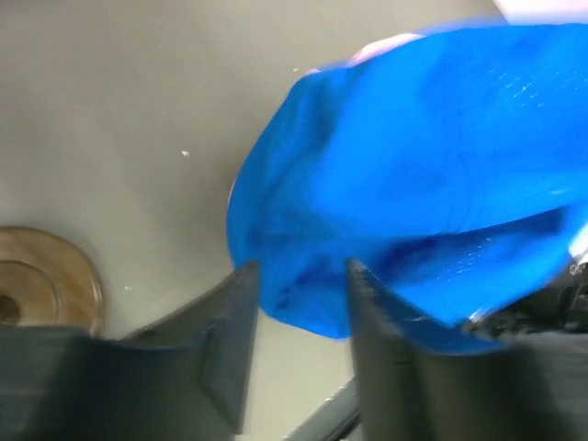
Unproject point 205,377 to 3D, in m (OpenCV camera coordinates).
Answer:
(-0.017, 0.029, 0.066)

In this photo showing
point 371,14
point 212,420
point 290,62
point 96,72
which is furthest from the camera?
point 371,14

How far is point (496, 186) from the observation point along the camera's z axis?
0.131m

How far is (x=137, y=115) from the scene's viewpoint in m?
0.380

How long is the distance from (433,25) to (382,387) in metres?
0.554

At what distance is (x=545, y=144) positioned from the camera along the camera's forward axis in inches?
5.10

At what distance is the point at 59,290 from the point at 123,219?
85 mm

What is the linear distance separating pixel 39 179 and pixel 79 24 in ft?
0.578

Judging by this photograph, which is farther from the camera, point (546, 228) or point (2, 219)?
point (2, 219)

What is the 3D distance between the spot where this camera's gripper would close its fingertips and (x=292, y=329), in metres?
0.249

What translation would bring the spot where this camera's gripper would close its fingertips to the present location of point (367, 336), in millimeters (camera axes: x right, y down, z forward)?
(16, 9, -61)

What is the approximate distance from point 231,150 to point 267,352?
0.220 metres

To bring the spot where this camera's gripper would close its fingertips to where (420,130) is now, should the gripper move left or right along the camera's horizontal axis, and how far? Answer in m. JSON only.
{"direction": "right", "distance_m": 0.047}

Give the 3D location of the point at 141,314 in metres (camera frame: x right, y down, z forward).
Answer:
(-0.152, 0.091, 0.346)

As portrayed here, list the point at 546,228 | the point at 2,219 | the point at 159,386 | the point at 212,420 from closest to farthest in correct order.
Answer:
the point at 159,386 → the point at 212,420 → the point at 546,228 → the point at 2,219

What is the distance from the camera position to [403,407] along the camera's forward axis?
62mm

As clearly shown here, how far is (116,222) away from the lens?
13.98 inches

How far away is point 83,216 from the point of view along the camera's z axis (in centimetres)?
34.9

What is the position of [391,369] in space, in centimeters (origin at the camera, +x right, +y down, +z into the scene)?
(1.7, 2.7, 6.5)

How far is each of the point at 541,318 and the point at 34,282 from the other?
1.688ft

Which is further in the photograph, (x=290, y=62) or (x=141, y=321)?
(x=290, y=62)

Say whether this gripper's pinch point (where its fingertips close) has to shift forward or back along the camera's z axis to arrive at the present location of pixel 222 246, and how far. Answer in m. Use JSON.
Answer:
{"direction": "forward", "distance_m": 0.227}

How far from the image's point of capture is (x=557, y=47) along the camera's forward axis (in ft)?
0.434

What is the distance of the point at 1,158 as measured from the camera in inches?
13.41

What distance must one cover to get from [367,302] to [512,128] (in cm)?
9.0

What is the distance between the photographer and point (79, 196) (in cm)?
35.1

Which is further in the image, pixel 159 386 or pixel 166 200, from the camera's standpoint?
pixel 166 200
